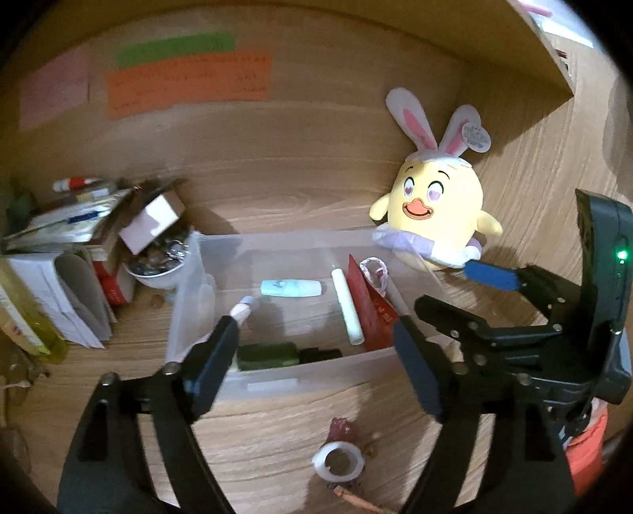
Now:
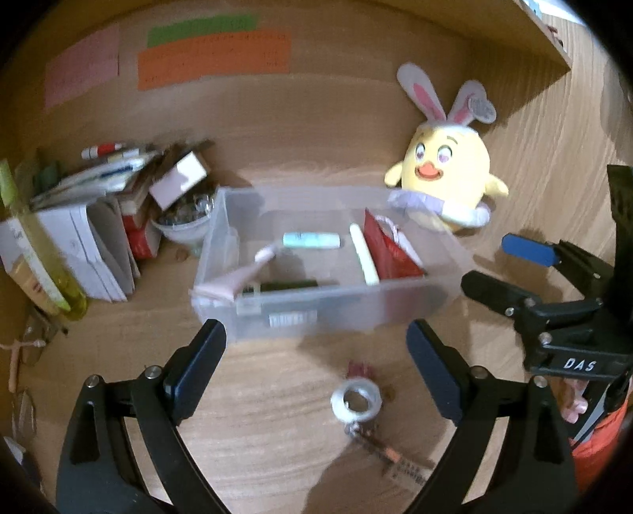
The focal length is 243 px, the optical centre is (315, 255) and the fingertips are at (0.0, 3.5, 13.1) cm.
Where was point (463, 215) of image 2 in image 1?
[453, 257]
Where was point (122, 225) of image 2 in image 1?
[94, 272]
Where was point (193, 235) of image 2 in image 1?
[167, 282]
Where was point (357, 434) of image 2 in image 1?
[340, 493]
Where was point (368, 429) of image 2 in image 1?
[350, 488]
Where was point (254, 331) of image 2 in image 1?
[233, 392]
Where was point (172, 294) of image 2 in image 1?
[149, 344]
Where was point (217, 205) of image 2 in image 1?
[190, 252]
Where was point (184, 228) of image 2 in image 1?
[157, 275]
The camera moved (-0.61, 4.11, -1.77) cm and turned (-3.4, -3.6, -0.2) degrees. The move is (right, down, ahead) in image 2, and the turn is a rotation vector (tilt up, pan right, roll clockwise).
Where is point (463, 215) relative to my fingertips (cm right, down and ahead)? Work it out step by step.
Same point in image 1: (453, 257)
Lens distortion: too large to triangulate
Estimated depth ≈ 28.2 cm
Right of the camera ≈ 20.0 cm
Down from the camera ≈ -5.5 cm
Offset = (right, down, depth) - fingertips = (20.0, -5.5, 28.2) - (0.0, 3.5, 13.1) = (20.0, -9.0, 15.1) cm
Between the fingers? no
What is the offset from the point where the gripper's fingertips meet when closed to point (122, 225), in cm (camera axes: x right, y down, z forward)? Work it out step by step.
Same point in image 1: (94, 272)
Lens distortion: too large to triangulate
Estimated depth ≈ 21.4 cm
Right of the camera ≈ -22.3 cm
Down from the camera ≈ -3.5 cm
Offset = (right, down, depth) - fingertips = (-22.3, -3.5, 21.4) - (0.0, 3.5, 13.1) = (-22.3, -7.0, 8.3) cm
Between the fingers? no
